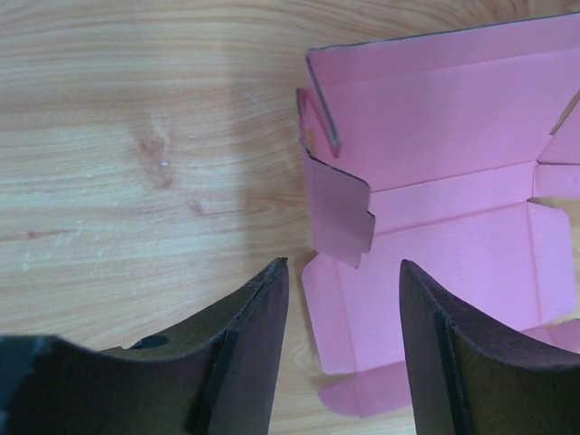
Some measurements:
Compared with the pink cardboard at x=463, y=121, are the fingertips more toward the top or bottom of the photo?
bottom
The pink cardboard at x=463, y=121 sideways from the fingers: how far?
5cm to the right
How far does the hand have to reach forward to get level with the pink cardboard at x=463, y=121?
6cm
